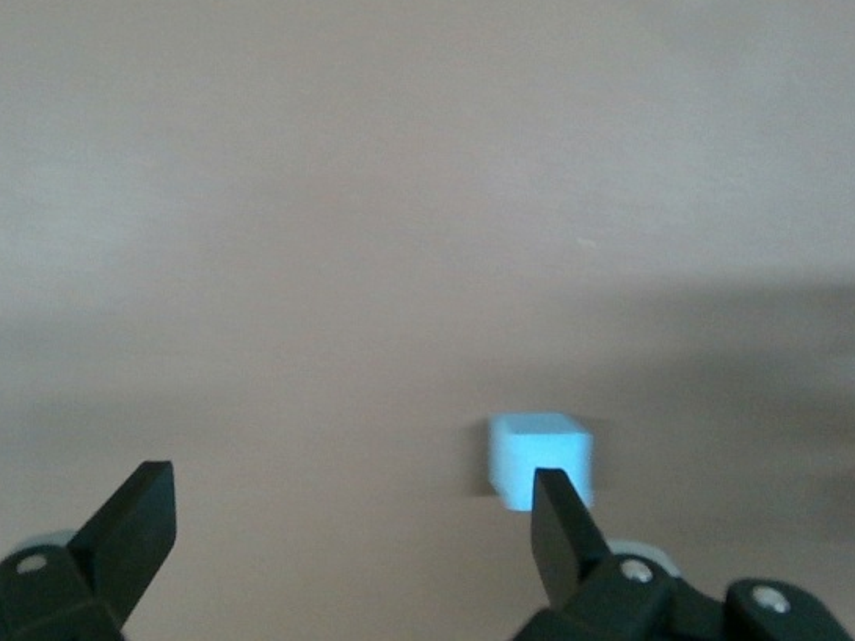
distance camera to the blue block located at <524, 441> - 46.5 centimeters
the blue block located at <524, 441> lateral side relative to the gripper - right
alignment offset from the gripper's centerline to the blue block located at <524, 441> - right by 11.1 centimeters, down by 9.4 centimeters
